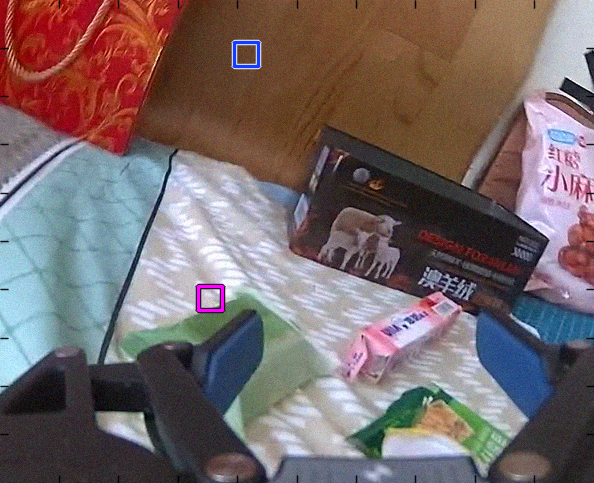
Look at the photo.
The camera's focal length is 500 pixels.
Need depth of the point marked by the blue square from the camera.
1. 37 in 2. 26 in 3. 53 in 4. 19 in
4
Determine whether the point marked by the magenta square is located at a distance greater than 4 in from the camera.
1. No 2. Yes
2
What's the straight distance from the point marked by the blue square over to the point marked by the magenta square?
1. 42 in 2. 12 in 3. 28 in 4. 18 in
2
